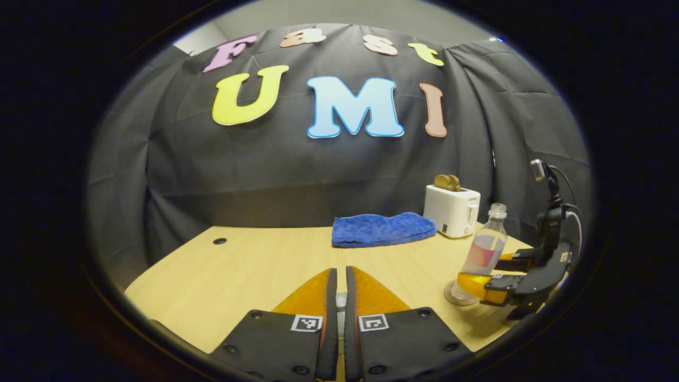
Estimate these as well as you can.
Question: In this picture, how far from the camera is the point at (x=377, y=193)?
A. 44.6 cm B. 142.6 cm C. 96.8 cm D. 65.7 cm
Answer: D. 65.7 cm

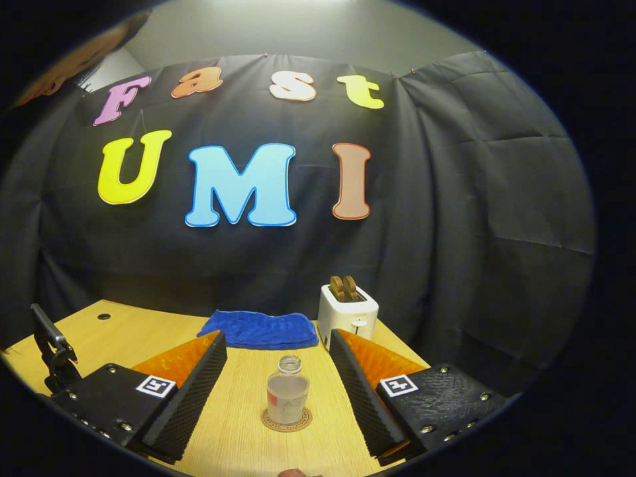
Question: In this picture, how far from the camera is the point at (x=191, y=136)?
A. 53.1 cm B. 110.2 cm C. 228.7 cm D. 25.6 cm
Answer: A. 53.1 cm

